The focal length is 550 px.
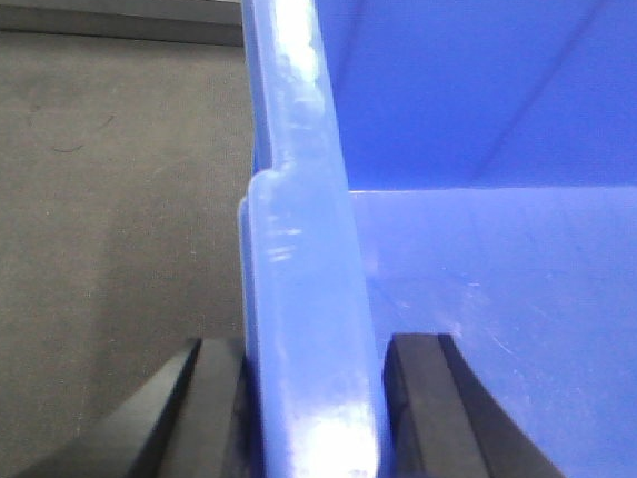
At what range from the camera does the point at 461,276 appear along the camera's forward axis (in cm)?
31.6

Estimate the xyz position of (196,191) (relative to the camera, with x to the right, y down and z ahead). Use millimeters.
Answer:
(-157, -61, 702)

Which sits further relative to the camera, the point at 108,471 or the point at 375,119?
the point at 375,119

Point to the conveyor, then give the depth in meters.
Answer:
[100,190], 0.675 meters

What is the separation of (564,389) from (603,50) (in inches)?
6.76

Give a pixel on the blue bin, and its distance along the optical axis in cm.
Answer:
(499, 302), 31.3 cm

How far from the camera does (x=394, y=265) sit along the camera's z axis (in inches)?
12.32

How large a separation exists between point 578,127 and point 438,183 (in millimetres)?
83

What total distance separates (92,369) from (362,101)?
14.91 inches

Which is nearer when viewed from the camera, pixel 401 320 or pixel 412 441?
pixel 412 441

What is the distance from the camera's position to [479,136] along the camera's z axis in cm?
30.8

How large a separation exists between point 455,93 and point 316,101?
17.1cm

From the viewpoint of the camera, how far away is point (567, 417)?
0.289 m

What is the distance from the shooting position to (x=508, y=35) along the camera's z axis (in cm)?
24.6

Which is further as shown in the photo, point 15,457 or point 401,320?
point 15,457

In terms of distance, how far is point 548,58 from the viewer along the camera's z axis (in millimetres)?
261

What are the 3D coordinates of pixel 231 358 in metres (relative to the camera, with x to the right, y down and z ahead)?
(-0.015, 0.021, 0.099)

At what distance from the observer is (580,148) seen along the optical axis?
0.328 meters

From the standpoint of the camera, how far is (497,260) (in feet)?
1.070
